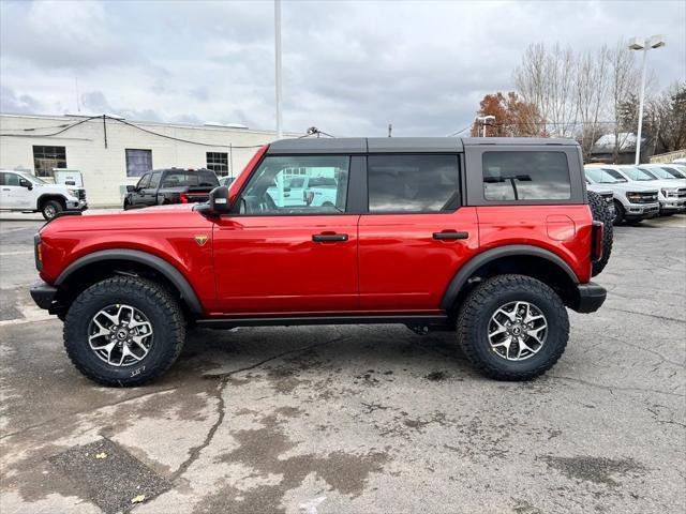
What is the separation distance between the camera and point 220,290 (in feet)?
12.9

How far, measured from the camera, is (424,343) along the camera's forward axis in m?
5.04

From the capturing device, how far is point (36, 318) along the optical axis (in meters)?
5.94

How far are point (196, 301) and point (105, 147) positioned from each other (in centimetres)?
2639

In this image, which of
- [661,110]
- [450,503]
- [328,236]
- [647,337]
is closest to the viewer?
[450,503]

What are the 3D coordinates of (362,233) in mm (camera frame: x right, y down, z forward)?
(147, -171, 3881)

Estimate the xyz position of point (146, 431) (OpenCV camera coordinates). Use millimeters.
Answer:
(-1237, 1096, 3289)

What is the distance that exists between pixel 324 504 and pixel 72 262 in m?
2.59

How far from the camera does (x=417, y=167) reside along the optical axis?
13.2 feet

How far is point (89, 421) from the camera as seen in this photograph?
11.2ft

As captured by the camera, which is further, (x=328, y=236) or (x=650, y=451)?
(x=328, y=236)

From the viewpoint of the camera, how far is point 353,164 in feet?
13.1

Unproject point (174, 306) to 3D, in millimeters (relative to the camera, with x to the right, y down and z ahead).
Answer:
(-1272, 376, 3941)

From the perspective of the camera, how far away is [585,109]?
34.8 m

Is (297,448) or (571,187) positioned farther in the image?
(571,187)

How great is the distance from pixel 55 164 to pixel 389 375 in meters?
26.9

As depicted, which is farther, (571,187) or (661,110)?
(661,110)

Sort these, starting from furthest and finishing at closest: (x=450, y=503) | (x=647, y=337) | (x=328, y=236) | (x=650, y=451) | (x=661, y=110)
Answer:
(x=661, y=110) → (x=647, y=337) → (x=328, y=236) → (x=650, y=451) → (x=450, y=503)

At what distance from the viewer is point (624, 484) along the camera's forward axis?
2689mm

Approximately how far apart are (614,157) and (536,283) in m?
38.2

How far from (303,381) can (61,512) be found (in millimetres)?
1907

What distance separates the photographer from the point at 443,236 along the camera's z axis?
3.88 meters

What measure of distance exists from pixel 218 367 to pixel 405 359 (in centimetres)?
161
